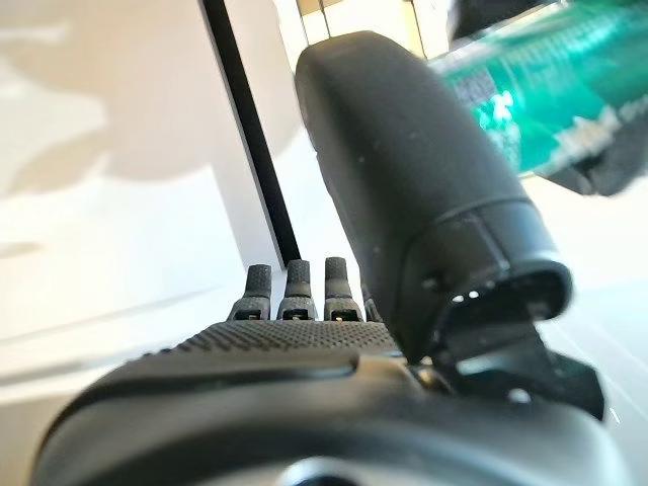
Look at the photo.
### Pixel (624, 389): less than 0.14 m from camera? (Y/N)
N

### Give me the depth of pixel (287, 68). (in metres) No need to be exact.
Pixel (287, 68) is at a depth of 0.27 m.

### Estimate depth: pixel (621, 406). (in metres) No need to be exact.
The distance from the camera to pixel (621, 406) is 0.33 m.

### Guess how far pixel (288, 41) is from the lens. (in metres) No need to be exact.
In this image, the depth of pixel (288, 41) is roughly 0.27 m.

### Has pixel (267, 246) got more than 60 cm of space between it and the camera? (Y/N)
N

